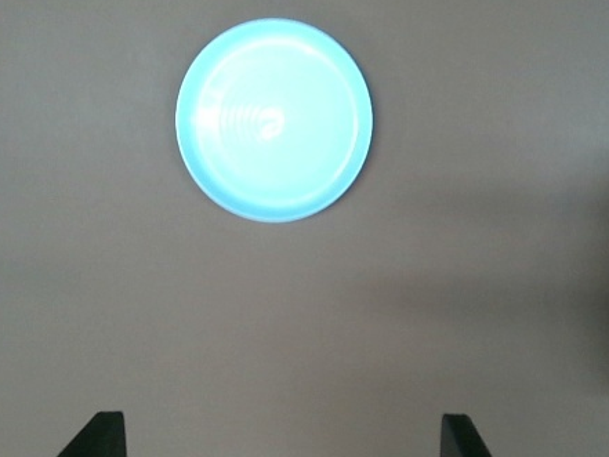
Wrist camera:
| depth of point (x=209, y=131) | 52.2 centimetres |
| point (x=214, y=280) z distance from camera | 55.0 centimetres |
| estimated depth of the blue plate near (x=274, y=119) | 51.8 centimetres |
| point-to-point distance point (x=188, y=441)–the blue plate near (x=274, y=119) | 35.5 centimetres |
